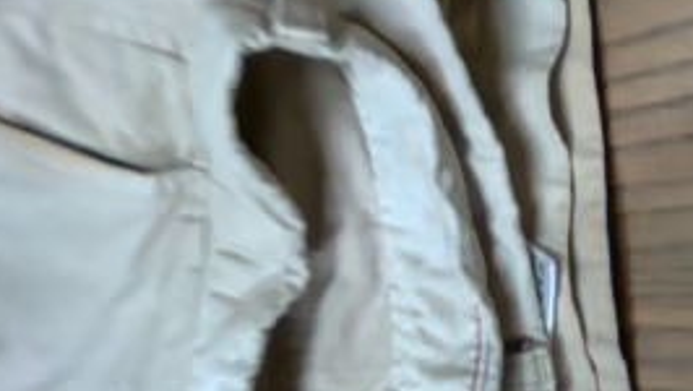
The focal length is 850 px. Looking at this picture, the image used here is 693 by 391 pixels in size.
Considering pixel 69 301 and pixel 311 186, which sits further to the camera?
pixel 69 301

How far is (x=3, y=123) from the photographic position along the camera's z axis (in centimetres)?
27.8

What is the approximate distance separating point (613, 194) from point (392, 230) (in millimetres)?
61

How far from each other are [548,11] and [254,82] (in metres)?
0.085

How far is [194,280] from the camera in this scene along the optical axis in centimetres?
26.6

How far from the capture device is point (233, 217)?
24.9 cm

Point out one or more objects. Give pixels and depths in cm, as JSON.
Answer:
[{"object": "shorts", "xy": [212, 238], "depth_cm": 26.0}]

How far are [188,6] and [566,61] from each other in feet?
0.352

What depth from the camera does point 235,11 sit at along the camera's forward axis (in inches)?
8.12

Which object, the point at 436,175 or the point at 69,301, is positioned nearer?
the point at 436,175

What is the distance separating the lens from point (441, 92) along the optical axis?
20.8cm

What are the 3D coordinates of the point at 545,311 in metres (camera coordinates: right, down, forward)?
(0.055, 0.032, 0.228)

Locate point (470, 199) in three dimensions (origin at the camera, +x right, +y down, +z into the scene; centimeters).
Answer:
(3.3, 0.1, 22.1)

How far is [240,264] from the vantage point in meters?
0.254

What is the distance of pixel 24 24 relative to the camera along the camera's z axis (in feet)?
0.888

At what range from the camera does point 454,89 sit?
0.675ft

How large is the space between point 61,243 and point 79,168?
1.19 inches
